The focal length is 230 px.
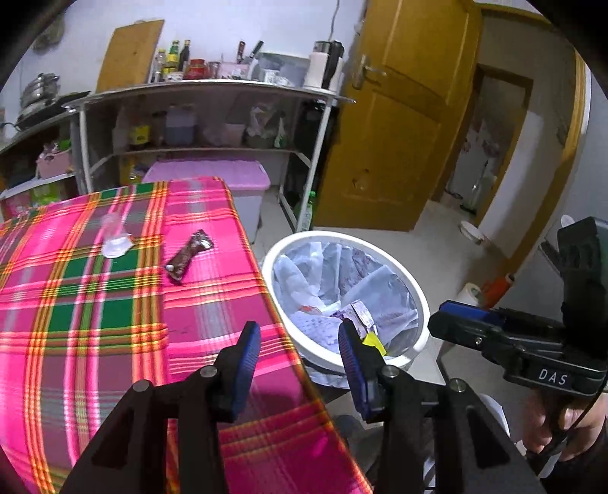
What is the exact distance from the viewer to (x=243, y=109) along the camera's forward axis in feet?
3.380

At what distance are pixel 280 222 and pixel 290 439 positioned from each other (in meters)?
1.221

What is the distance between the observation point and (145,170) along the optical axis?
3.123ft

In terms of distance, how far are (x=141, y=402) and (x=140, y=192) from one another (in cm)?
39.2

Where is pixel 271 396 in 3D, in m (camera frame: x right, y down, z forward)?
(-0.022, 0.095, 0.151)

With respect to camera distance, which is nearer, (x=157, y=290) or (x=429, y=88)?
(x=157, y=290)

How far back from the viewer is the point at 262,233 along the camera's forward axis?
118.6 centimetres

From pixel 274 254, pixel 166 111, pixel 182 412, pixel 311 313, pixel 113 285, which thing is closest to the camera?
pixel 182 412

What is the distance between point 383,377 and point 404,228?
166.2 cm

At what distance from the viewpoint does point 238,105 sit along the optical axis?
1008 mm

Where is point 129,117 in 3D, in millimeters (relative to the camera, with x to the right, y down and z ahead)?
(-818, -708, 710)

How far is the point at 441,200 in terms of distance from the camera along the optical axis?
8.188 ft

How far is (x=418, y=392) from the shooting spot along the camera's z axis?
0.064m

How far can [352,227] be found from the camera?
1385 millimetres

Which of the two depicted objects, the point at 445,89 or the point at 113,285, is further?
the point at 445,89

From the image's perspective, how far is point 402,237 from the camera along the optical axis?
4.907 feet

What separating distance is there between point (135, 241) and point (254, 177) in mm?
756
